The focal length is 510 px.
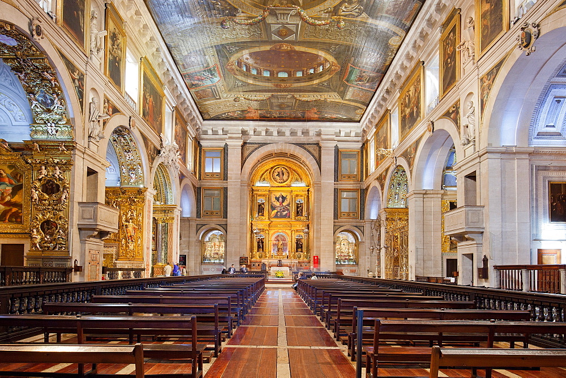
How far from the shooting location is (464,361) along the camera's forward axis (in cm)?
259

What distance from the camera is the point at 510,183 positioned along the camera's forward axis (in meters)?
13.8

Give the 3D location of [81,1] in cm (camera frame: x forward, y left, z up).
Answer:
(1412, 560, 521)

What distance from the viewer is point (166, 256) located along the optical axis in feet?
85.1

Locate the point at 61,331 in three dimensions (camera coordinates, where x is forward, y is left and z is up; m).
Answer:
(5.66, 2.46, -1.59)

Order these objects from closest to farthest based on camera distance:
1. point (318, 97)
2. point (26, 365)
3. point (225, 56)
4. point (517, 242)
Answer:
1. point (26, 365)
2. point (517, 242)
3. point (225, 56)
4. point (318, 97)

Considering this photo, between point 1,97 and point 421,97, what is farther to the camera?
point 421,97

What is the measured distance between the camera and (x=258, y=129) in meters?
34.6

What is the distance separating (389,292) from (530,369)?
445cm

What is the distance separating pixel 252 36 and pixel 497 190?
13247mm

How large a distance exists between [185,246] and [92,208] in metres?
20.6

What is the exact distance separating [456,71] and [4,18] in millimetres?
12794

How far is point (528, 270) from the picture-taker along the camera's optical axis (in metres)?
11.2

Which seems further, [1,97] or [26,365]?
[1,97]

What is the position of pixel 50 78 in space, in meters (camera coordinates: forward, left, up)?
(12.70, 5.81, 2.75)

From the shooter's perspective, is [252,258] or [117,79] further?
[252,258]

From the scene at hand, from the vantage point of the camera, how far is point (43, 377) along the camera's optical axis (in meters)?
3.67

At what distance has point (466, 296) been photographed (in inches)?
369

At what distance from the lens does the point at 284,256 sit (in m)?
39.5

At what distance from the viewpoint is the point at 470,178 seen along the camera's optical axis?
15.3 m

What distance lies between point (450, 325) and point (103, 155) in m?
13.7

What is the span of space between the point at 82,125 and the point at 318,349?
10.2 m

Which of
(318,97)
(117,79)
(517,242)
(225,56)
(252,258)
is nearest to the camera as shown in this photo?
(517,242)
